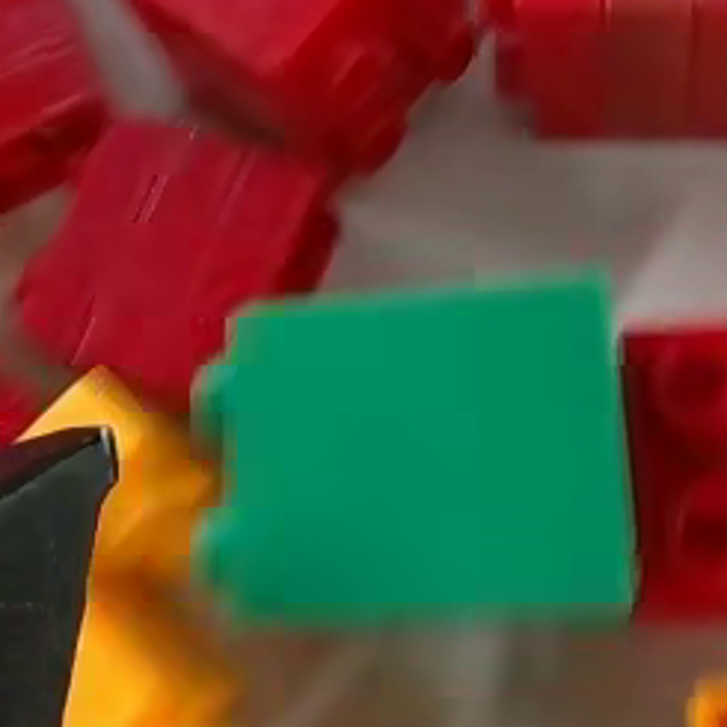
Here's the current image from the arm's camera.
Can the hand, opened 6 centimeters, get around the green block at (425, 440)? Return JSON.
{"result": true}

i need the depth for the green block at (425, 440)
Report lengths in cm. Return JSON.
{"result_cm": 10.6}

